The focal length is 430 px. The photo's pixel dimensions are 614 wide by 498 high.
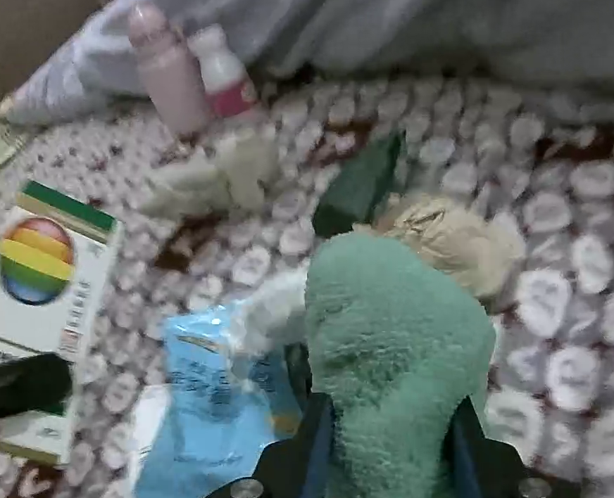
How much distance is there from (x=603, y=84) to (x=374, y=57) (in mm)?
179

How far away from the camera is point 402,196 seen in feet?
0.853

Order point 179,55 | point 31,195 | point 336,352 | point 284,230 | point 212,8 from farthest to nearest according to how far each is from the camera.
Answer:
point 179,55 → point 212,8 → point 284,230 → point 31,195 → point 336,352

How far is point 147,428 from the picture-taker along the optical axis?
19.8 centimetres

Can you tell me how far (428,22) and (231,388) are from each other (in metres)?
0.250

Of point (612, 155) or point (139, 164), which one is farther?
point (139, 164)

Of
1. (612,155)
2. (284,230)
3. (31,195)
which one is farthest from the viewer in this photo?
(284,230)

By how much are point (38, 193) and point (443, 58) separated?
308 millimetres

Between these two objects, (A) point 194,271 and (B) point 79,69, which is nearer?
(A) point 194,271

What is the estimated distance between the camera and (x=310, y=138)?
1.193 ft

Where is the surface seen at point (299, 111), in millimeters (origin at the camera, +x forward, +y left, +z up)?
(400, 10, 131)

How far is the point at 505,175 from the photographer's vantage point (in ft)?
0.721

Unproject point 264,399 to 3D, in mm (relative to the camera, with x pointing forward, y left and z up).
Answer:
(161, 18, -58)

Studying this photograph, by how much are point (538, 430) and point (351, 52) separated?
12.11 inches

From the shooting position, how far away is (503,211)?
20.0cm

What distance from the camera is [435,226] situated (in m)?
0.171

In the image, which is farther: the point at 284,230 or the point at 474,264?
the point at 284,230

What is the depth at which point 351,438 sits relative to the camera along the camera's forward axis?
0.103 metres

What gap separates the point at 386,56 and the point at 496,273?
0.227m

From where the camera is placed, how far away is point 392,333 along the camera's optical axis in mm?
112

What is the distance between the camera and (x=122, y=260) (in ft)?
1.203

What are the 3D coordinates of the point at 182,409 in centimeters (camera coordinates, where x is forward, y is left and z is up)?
(16.9, 5.4, -6.5)

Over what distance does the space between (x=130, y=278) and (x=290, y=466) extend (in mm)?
296
